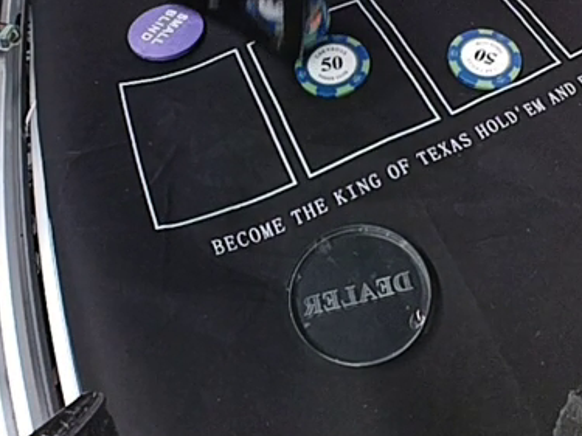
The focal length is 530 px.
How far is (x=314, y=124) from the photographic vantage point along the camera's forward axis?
0.856 feet

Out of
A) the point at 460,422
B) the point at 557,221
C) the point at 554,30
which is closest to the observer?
the point at 460,422

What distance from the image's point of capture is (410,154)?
0.24 metres

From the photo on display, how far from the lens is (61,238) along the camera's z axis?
9.39 inches

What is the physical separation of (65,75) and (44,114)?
0.099ft

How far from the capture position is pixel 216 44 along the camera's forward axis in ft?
0.96

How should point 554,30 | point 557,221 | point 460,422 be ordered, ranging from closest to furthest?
point 460,422, point 557,221, point 554,30

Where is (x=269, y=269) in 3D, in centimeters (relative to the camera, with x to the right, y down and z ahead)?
(-1.0, 2.3, 23.6)

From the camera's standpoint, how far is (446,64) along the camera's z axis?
0.26m

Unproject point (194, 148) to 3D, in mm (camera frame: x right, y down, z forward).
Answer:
(-49, -35, 267)

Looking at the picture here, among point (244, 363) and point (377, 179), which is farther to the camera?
point (377, 179)

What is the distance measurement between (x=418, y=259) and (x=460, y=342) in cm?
3.9

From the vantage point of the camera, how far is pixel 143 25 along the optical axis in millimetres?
304

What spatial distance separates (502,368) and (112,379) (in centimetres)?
16.5

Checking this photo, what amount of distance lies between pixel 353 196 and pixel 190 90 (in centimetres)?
11.0

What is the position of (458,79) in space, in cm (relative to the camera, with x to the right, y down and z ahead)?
(8.5, -7.0, 25.5)

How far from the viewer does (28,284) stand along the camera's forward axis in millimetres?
269

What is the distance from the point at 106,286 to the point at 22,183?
11.4 cm

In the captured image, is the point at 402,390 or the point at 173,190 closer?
the point at 402,390

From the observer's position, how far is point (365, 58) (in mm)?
270

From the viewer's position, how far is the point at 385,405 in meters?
0.20

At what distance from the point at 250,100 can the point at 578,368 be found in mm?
205
